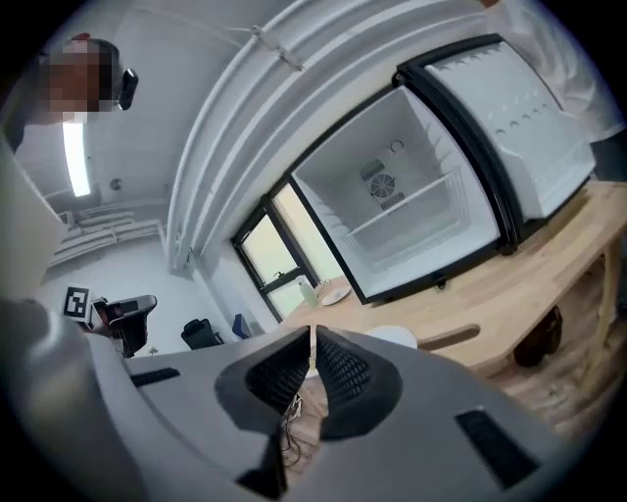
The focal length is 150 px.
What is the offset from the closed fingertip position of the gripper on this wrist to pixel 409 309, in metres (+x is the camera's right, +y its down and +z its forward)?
(0.235, 0.079, 0.195)

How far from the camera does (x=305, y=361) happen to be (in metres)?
0.097

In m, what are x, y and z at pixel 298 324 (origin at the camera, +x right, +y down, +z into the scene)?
(-0.066, 0.308, 0.610)

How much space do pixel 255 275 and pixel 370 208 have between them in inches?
71.06

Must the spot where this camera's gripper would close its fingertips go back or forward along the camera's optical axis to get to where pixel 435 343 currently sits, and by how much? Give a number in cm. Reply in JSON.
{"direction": "forward", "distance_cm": 8.5}

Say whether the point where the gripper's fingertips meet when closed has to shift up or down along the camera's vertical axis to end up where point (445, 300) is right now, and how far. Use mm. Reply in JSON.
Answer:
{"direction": "down", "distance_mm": 47}

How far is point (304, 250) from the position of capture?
1.511m

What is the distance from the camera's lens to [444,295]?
0.852 ft

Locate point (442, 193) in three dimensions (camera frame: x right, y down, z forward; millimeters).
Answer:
(426, -198, 378)

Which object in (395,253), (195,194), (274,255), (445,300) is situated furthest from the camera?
(274,255)

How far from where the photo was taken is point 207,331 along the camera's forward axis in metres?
1.783

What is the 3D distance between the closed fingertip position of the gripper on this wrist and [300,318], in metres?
0.615

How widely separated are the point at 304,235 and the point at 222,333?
213.4cm

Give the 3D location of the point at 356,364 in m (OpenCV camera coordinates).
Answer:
(0.021, 0.055, 0.062)

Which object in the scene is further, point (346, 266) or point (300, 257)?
point (300, 257)

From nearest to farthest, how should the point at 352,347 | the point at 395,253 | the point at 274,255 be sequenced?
the point at 352,347
the point at 395,253
the point at 274,255

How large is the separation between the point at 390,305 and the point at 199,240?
231.4cm

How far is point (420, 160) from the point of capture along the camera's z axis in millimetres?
378

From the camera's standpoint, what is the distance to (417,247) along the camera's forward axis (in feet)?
1.474

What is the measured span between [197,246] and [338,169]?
228.3 centimetres

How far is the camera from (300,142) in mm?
1012

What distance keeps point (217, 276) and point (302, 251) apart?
1.389 m

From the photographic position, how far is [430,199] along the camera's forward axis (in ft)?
1.325

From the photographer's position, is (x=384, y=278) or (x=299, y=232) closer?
(x=384, y=278)

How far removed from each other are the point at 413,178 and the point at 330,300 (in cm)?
57.9

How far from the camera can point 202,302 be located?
6.693 ft

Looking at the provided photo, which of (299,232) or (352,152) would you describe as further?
(299,232)
